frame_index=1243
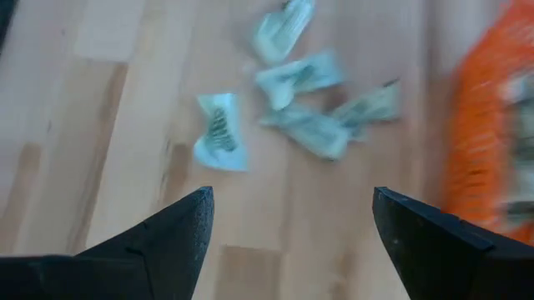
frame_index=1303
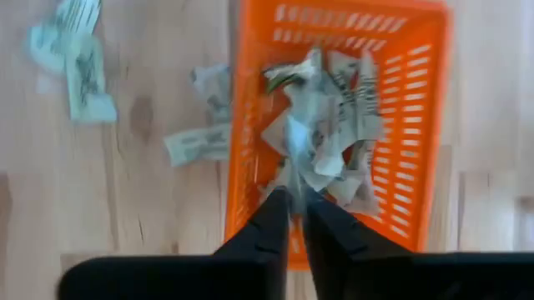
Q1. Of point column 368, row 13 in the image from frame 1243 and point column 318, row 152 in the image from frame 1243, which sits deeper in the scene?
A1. point column 368, row 13 in the image from frame 1243

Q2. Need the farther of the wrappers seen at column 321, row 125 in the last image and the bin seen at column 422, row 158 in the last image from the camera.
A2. the wrappers

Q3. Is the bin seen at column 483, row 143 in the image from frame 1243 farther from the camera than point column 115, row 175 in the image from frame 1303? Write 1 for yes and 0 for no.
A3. 0

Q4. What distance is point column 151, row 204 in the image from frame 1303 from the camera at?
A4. approximately 8.0 inches

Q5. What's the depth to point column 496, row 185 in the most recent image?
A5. approximately 8.3 inches

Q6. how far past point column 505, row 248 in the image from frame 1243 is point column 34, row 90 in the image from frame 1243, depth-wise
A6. approximately 5.4 inches

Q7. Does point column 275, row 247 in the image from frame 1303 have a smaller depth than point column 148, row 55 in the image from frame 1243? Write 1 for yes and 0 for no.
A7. 1

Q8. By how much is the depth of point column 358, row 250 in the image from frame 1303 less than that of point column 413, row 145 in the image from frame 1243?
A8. 5.4 inches

